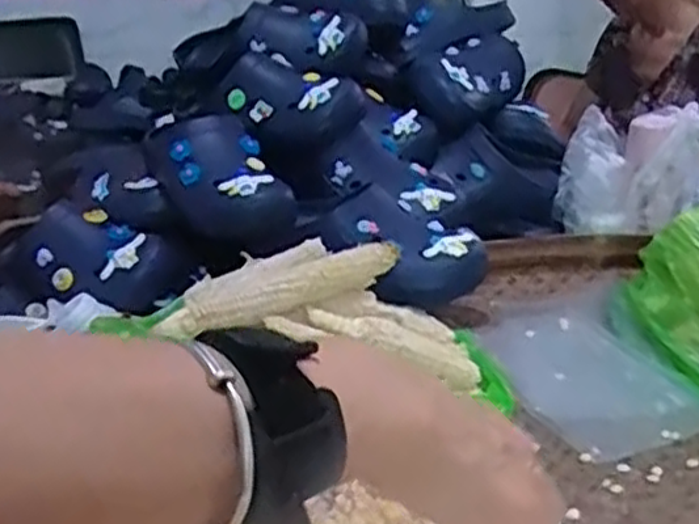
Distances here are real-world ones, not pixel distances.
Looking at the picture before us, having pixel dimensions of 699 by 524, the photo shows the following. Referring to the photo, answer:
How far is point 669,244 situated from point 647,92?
0.897 metres

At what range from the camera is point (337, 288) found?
0.785 metres

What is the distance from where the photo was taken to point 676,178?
1136mm

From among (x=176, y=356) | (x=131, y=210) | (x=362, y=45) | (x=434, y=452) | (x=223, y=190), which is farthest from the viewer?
(x=362, y=45)

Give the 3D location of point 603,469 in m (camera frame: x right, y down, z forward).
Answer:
(0.217, 0.177, 0.735)

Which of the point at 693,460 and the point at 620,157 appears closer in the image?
the point at 693,460

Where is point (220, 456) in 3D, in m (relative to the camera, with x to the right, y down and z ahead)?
(-0.035, 0.053, 0.231)

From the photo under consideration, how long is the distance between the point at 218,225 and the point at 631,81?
125.8cm

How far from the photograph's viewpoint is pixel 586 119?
3.976 feet

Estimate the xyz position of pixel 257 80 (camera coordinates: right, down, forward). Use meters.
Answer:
(-0.115, -0.227, 1.064)

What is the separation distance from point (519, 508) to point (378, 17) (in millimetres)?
977

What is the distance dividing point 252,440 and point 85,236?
80.7 cm

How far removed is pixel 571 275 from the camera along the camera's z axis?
3.646 ft

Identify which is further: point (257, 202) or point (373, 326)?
point (257, 202)

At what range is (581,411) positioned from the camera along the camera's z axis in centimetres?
84.7

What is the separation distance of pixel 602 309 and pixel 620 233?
0.523 ft

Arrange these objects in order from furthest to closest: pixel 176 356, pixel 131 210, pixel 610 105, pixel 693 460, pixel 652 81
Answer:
pixel 610 105 > pixel 652 81 > pixel 131 210 > pixel 693 460 > pixel 176 356

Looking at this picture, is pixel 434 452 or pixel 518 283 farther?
pixel 518 283

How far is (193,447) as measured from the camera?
22.4 centimetres

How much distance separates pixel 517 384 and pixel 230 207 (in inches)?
13.96

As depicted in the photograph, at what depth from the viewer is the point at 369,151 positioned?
103.9 centimetres

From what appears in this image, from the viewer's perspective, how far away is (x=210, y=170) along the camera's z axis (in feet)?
3.187

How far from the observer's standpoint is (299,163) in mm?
1031
